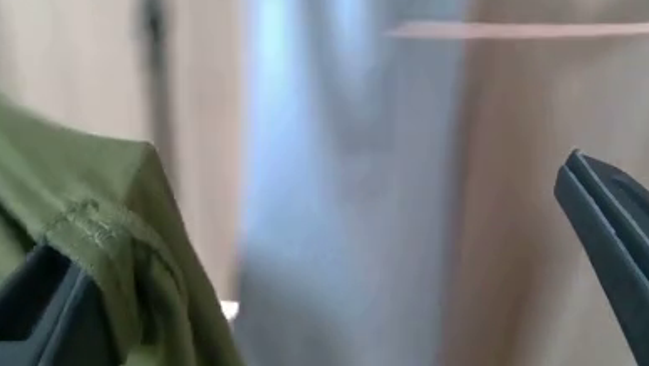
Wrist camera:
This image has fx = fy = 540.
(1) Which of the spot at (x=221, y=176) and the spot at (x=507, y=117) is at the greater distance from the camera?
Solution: The spot at (x=221, y=176)
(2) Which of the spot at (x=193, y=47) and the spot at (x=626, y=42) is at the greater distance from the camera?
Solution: The spot at (x=193, y=47)
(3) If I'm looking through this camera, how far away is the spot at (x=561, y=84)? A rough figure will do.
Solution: 22in
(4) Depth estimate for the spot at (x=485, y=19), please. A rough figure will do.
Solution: 23in
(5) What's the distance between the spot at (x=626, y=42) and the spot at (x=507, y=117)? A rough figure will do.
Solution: 5in
